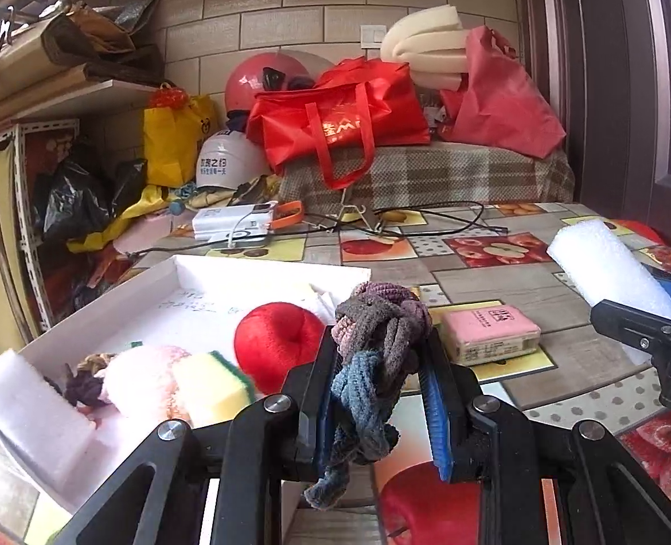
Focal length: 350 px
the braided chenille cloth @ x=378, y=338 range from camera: 9.5 cm
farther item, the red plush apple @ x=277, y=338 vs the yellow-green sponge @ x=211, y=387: the red plush apple
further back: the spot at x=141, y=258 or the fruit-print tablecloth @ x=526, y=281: the spot at x=141, y=258
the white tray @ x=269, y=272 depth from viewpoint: 36.7 cm
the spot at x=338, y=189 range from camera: 77.8 cm
